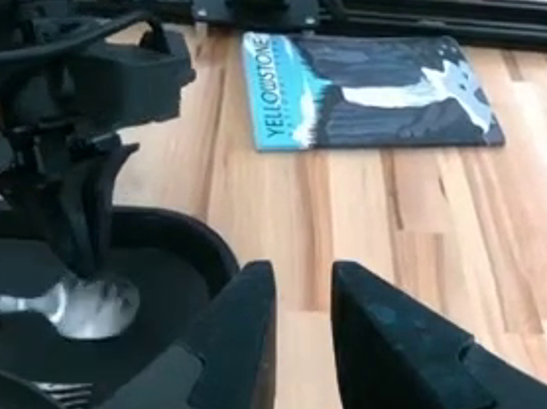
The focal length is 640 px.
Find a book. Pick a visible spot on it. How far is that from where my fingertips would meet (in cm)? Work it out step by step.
Where the fingertips would meet: pixel (309, 283), depth ≈ 10.9 cm
Book: pixel (347, 93), depth ≈ 58.6 cm
Ahead = object depth − fingertip depth = 58.6 − 10.9 = 47.7 cm
Right of the fingertips ≈ 8.1 cm
Down from the fingertips ≈ -9.4 cm
Distance = √(ahead² + right² + down²) = √(47.7² + 8.1² + (-9.4)²) = 49.3 cm
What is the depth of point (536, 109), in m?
0.600
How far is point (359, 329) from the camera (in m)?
0.089
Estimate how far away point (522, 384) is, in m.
0.066
